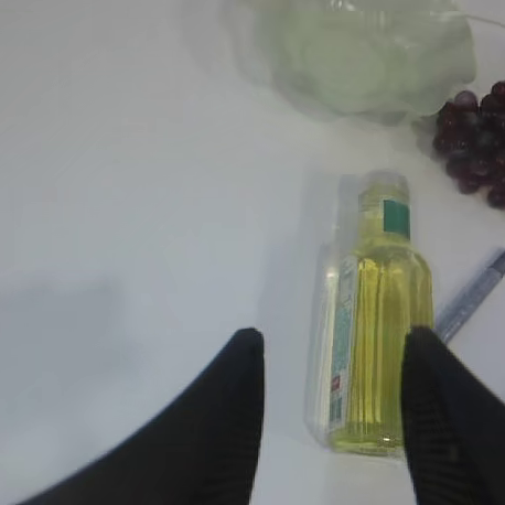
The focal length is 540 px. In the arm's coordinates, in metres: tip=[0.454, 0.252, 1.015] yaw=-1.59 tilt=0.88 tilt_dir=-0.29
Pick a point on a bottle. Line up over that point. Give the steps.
Bottle: pixel (384, 300)
Where the gripper would land: (200, 448)
Offset right in the image: about 0.101 m
Offset up in the image: about 0.089 m
Image right, in the arm's axes = (cos(yaw), sin(yaw)) = (cos(-1.59), sin(-1.59)) = (-0.019, -1.000)
Image up, in the arm's axes = (-sin(yaw), cos(yaw)) = (1.000, -0.019)
Move = offset right * image right + offset up * image up = 0.101 * (-0.019, -1.000) + 0.089 * (1.000, -0.019) = (0.087, -0.103) m
New position = tip + move = (0.454, 0.252) + (0.087, -0.103) = (0.541, 0.149) m
Length of the move = sqrt(0.087^2 + (-0.103)^2) = 0.135 m
Lined up to begin with (within 0.02 m)? 0.135 >= 0.02, so no
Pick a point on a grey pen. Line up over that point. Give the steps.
Grey pen: pixel (464, 305)
Where the gripper would land: (200, 448)
Offset right in the image: about 0.193 m
Offset up in the image: about 0.111 m
Image right, in the arm's axes = (cos(yaw), sin(yaw)) = (cos(-1.59), sin(-1.59)) = (-0.019, -1.000)
Image up, in the arm's axes = (-sin(yaw), cos(yaw)) = (1.000, -0.019)
Move = offset right * image right + offset up * image up = 0.193 * (-0.019, -1.000) + 0.111 * (1.000, -0.019) = (0.107, -0.195) m
New position = tip + move = (0.454, 0.252) + (0.107, -0.195) = (0.561, 0.057) m
Length of the move = sqrt(0.107^2 + (-0.195)^2) = 0.222 m
Lined up to begin with (within 0.02 m)? 0.222 >= 0.02, so no
